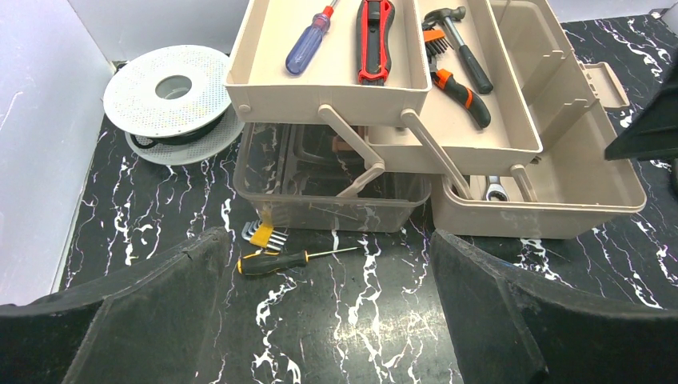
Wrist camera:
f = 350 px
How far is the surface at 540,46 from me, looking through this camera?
Approximately 558 mm.
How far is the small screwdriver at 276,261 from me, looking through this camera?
Approximately 421 mm.
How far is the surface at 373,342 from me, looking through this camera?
Approximately 389 mm.
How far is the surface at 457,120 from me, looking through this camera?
Approximately 399 mm.
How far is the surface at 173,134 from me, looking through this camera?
Approximately 465 mm.
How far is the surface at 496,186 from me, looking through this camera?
Approximately 483 mm.
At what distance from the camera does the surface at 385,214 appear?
Roughly 395 mm.
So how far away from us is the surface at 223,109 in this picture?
About 491 mm from the camera.
